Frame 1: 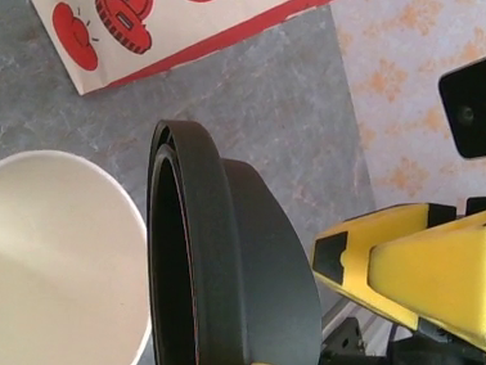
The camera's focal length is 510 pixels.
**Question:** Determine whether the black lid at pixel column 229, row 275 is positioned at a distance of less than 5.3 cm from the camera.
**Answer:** no

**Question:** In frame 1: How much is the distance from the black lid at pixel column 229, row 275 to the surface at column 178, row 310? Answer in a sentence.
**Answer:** The segment joining the black lid at pixel column 229, row 275 and the surface at column 178, row 310 has a length of 8.1 cm.

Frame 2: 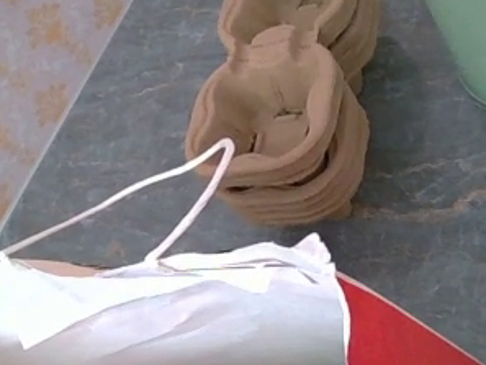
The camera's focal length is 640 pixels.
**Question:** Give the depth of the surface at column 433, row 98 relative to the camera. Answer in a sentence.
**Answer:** The surface at column 433, row 98 appears at a camera distance of 49.1 cm.

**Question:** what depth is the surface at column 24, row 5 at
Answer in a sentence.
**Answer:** From the lens, the surface at column 24, row 5 is about 73.7 cm away.

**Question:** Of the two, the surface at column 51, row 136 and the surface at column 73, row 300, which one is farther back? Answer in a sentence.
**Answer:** For the surface at column 51, row 136 versus the surface at column 73, row 300, the deeper object is the surface at column 51, row 136.

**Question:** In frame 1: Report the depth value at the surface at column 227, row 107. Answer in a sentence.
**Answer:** As far as I can tell, the surface at column 227, row 107 is 45.6 cm from the camera.

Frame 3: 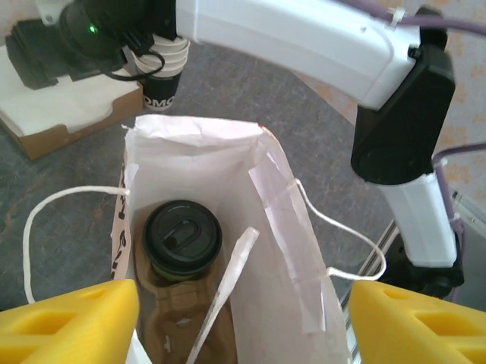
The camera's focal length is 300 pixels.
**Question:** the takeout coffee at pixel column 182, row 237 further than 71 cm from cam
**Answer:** no

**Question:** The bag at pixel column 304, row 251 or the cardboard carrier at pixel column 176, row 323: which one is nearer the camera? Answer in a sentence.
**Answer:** Of the two, the bag at pixel column 304, row 251 and the cardboard carrier at pixel column 176, row 323, the one nearest the camera is the bag.

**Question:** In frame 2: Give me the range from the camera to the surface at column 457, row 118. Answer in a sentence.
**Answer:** The depth at the surface at column 457, row 118 is 47.4 cm.

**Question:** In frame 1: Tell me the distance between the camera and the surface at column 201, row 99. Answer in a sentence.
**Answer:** From where the picture was taken, the surface at column 201, row 99 is about 42.6 cm away.

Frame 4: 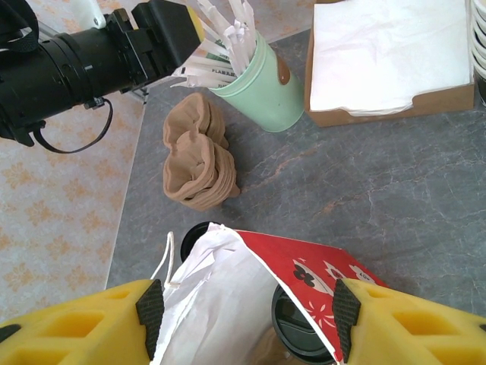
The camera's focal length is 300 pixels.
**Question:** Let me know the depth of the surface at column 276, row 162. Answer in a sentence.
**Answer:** The depth of the surface at column 276, row 162 is 51.8 cm.

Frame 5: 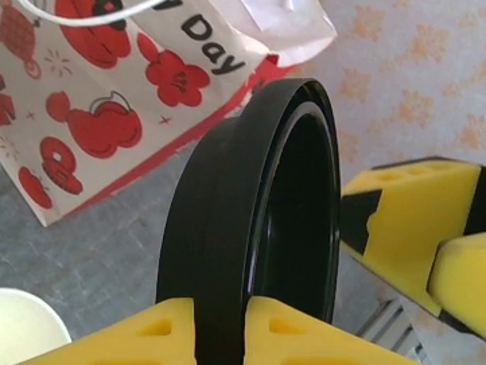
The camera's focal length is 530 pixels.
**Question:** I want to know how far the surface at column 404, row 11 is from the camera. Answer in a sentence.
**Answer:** The surface at column 404, row 11 is at a depth of 74.5 cm.

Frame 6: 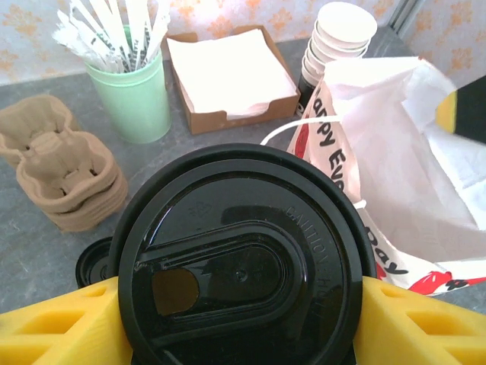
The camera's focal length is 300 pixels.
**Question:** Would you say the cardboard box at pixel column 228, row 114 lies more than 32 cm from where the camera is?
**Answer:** yes

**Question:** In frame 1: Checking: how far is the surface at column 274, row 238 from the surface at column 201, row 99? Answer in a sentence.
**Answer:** The surface at column 201, row 99 lies at a distance from the surface at column 274, row 238 of about 33.4 cm.

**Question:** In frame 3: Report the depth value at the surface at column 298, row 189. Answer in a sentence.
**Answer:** The depth at the surface at column 298, row 189 is 24.3 cm.

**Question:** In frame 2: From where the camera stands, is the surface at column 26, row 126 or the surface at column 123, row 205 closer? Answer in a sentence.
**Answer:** The nearer to the camera, of the surface at column 26, row 126 and the surface at column 123, row 205, is the surface at column 123, row 205.

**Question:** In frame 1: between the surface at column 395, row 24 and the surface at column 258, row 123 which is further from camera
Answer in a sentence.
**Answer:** Of the surface at column 395, row 24 and the surface at column 258, row 123, the camera is farther from the surface at column 395, row 24.

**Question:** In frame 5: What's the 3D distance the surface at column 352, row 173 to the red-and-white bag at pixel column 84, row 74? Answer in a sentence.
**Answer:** The vector from the surface at column 352, row 173 to the red-and-white bag at pixel column 84, row 74 has a length of 57.7 cm.

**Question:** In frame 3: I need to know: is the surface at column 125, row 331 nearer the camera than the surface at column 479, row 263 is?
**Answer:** yes

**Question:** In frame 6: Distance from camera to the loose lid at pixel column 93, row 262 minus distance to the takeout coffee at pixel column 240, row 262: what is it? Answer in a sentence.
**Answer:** Along the optical axis, the loose lid at pixel column 93, row 262 is offset behind the takeout coffee at pixel column 240, row 262 by 28.5 cm.

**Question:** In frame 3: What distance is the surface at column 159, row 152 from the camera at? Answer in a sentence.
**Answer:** The depth at the surface at column 159, row 152 is 26.6 cm.

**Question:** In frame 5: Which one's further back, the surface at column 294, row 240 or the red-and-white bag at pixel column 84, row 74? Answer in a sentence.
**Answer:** Between the surface at column 294, row 240 and the red-and-white bag at pixel column 84, row 74, the object deeper in the scene is the red-and-white bag at pixel column 84, row 74.

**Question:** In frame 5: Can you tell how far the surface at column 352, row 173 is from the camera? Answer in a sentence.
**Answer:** The z-distance from the camera to the surface at column 352, row 173 is 84.2 cm.

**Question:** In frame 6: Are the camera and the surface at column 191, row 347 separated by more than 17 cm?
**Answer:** no

